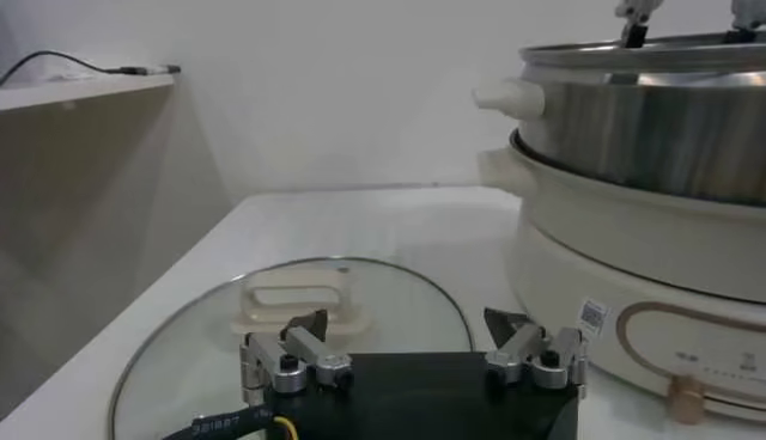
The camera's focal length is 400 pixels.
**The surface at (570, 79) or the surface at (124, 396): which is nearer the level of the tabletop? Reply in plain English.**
The surface at (124, 396) is lower.

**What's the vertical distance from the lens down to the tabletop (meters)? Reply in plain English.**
It's 0.229 m up.

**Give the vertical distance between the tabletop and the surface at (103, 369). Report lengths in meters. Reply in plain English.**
It's 0.000 m up.

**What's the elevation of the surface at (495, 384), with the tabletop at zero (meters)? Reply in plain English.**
Its height is 0.128 m.

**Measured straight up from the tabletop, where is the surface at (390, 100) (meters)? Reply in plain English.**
Its height is 0.152 m.

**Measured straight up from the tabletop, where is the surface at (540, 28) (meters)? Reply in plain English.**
Its height is 0.242 m.

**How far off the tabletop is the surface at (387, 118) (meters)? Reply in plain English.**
Its height is 0.123 m.

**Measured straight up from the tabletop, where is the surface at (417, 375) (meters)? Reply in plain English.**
It's 0.129 m up.

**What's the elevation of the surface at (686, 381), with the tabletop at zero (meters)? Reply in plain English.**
Its height is 0.036 m.

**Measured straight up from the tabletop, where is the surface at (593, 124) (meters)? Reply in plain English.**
Its height is 0.181 m.

